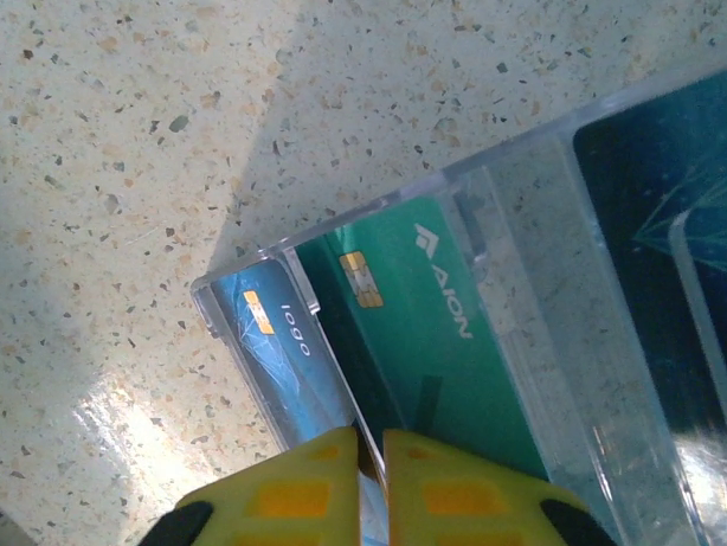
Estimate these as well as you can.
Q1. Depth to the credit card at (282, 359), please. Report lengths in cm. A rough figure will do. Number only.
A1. 11

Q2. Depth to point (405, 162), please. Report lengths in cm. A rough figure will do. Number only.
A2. 13

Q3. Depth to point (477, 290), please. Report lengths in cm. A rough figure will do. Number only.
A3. 7

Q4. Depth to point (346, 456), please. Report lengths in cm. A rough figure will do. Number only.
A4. 8

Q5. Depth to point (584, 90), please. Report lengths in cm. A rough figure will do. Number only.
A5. 14

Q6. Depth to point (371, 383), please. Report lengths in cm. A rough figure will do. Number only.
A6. 9

